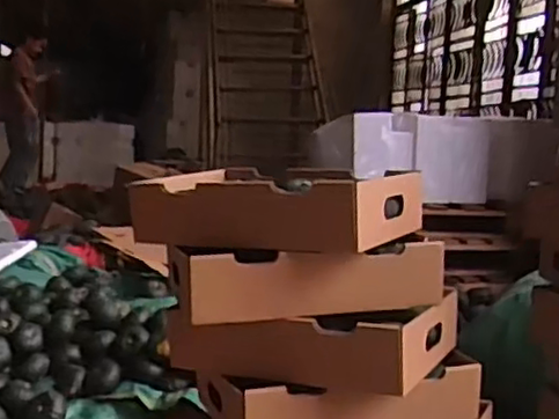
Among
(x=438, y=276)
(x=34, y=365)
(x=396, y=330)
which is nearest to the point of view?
(x=396, y=330)

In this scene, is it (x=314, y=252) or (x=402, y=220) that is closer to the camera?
(x=314, y=252)

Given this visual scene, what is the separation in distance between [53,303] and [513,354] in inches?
51.44

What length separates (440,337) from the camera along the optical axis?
3.317 feet

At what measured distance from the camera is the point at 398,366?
891mm

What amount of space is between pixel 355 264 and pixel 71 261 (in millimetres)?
1821

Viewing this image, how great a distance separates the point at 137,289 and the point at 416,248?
1.461 metres

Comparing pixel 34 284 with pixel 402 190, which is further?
pixel 34 284

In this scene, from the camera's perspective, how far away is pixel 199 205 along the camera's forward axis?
982 mm

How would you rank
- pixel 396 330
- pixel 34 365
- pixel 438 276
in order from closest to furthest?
1. pixel 396 330
2. pixel 438 276
3. pixel 34 365

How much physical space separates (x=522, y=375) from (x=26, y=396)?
1284 millimetres

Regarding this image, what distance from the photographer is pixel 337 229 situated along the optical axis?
894 millimetres

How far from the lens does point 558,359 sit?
47.16 inches

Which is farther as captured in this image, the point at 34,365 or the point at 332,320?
the point at 34,365

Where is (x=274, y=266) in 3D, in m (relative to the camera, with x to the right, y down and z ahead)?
(-0.006, 0.070, 0.920)

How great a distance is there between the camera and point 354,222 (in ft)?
2.915

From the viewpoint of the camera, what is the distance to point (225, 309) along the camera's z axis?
0.923 m

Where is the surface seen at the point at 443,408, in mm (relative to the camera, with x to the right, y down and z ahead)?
(220, 266, 1005)

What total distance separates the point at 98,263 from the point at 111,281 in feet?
0.636

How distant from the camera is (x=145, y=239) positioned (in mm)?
1026

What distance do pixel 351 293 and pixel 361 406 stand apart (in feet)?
0.465

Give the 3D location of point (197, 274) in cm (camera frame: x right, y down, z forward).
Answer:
(-10.0, 8.0, 91.5)

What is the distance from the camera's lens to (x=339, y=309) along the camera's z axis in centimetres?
92.8
